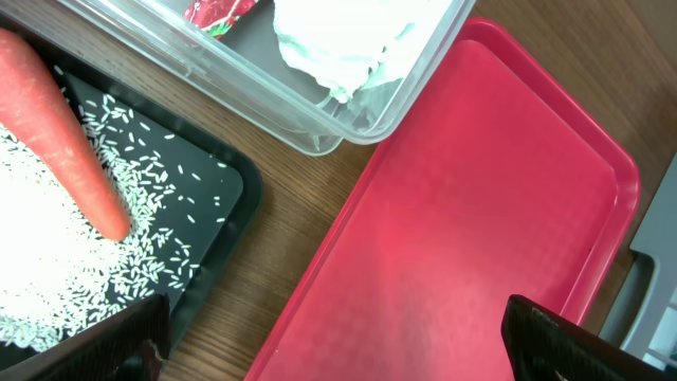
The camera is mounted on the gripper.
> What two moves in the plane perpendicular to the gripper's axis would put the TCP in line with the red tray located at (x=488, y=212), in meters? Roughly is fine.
0.14 right and 0.09 down
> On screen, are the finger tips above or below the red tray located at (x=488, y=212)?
below
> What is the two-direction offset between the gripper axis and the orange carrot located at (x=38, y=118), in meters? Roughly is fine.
0.16 left and 0.03 up
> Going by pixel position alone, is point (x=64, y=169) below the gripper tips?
no
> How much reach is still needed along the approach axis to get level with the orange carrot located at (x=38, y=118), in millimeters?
114
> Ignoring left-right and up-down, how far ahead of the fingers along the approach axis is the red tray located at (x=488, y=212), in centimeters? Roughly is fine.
21
